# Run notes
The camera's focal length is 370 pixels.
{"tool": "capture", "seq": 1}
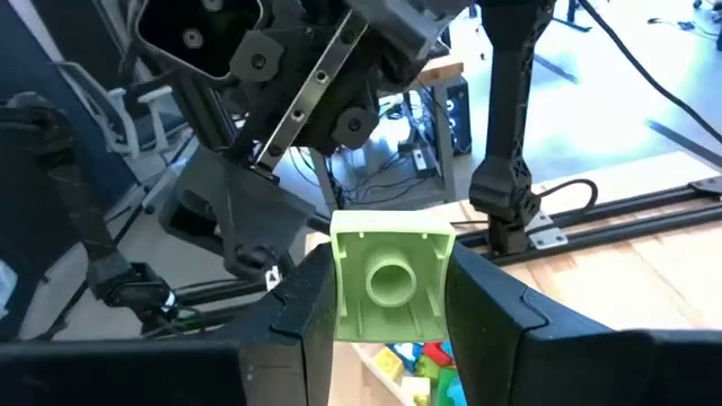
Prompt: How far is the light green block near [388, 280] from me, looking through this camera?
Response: 0.10 m

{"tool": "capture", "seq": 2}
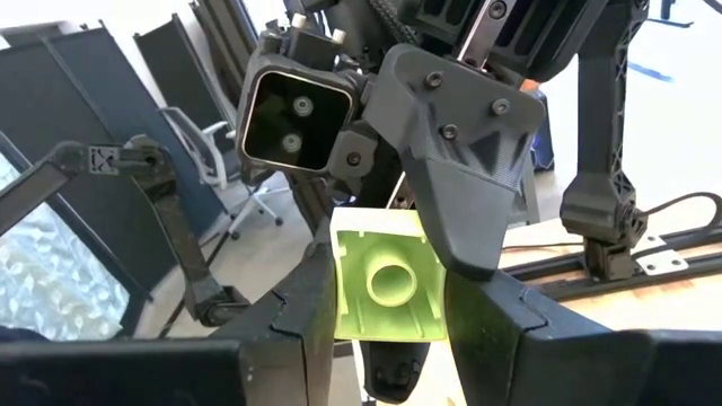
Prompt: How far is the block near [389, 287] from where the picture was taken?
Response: 0.10 m

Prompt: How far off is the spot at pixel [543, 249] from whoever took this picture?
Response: 0.62 m

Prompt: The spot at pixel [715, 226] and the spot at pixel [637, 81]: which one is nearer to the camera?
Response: The spot at pixel [715, 226]

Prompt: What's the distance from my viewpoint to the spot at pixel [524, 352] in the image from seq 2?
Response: 0.06 m

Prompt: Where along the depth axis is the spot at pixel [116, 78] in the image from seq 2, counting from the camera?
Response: 2.40 m

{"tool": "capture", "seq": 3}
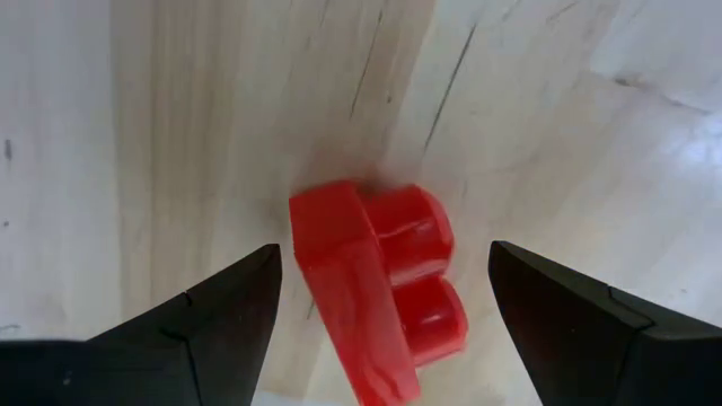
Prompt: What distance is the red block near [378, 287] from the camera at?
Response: 0.09 m

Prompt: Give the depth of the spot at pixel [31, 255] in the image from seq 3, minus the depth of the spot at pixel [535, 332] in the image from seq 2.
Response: 0.05 m

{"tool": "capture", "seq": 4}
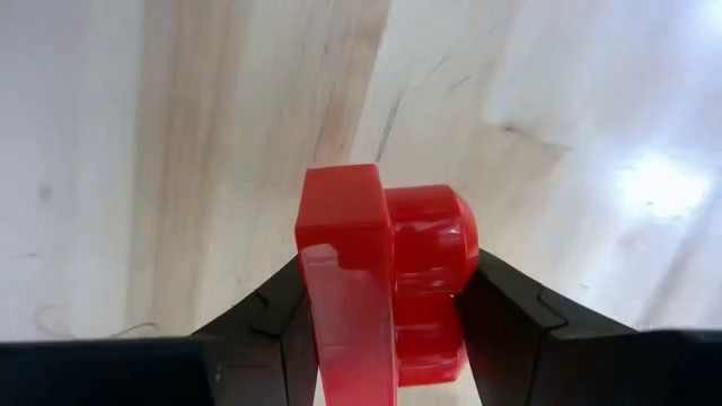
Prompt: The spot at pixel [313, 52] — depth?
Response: 0.12 m

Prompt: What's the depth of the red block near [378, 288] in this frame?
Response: 0.07 m

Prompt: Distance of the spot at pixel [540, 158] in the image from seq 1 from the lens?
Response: 2.23 m

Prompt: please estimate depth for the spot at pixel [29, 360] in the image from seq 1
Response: 0.03 m

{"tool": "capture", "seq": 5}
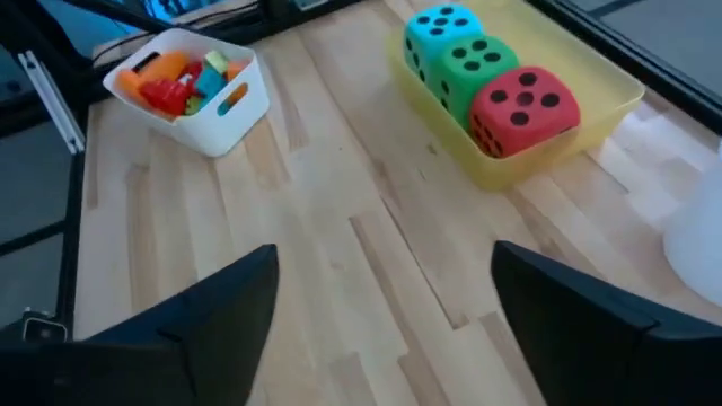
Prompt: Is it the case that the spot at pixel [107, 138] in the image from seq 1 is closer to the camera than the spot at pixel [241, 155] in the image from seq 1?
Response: No

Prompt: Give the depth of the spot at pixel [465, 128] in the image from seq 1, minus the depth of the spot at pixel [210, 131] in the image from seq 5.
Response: 1.71 m

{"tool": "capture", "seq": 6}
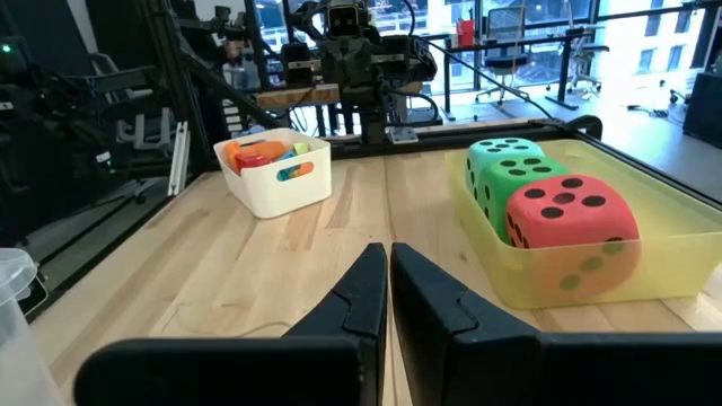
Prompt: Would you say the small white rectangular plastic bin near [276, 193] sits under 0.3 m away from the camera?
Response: No

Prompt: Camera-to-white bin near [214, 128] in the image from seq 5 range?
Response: 0.46 m

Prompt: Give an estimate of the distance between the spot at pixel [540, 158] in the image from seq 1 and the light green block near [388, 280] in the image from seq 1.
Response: 2.41 m

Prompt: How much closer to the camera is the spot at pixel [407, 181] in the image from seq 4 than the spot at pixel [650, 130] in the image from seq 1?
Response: 2.06 m

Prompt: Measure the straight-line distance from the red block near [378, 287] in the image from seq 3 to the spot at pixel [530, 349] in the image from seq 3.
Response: 0.04 m

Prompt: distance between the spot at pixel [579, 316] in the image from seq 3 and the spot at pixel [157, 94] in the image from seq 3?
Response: 0.11 m

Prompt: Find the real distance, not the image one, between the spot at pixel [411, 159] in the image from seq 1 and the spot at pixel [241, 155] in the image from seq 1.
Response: 2.06 m

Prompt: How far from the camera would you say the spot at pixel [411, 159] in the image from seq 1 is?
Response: 2.20 m

